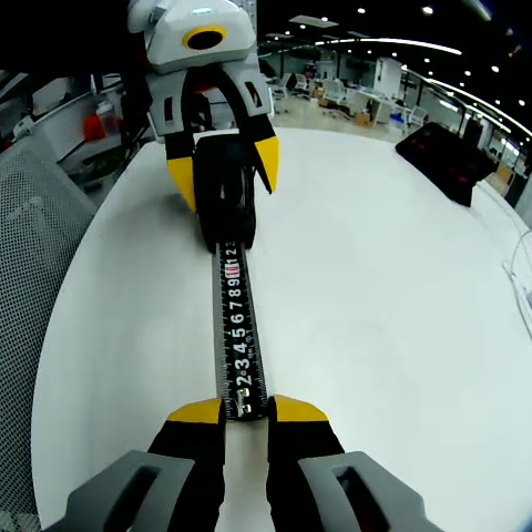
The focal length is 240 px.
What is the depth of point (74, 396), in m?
0.117
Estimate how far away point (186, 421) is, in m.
0.076
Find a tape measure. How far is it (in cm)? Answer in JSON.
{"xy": [243, 392], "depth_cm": 11.7}
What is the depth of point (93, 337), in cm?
14.5
